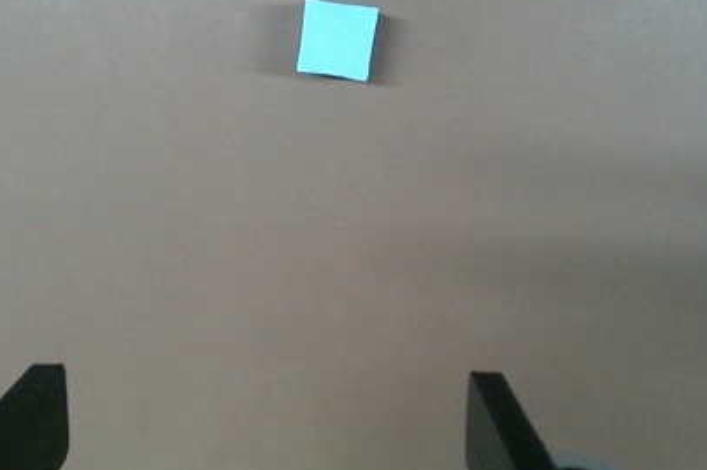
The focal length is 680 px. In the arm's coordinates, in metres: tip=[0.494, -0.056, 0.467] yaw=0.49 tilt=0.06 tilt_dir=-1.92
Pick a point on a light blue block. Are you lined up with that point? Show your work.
Light blue block: pixel (337, 32)
Going straight down, the gripper lands at: (321, 156)
Error right in the image ≈ 0.018 m
Error up in the image ≈ 0.110 m
Image right, in the arm's axes = (cos(yaw), sin(yaw)) = (cos(0.49), sin(0.49)) = (0.882, 0.471)
Image up, in the arm's axes = (-sin(yaw), cos(yaw)) = (-0.471, 0.882)
Move = error right × image right + error up × image up = 0.018 × (0.882, 0.471) + 0.110 × (-0.471, 0.882) = (-0.036, 0.105) m
New position = tip + move = (0.494, -0.056) + (-0.036, 0.105) = (0.458, 0.049) m
Distance to move = √((-0.036)² + 0.105²) = 0.111 m
Lined up (within 0.02 m)? 0.111 ≥ 0.02, so no
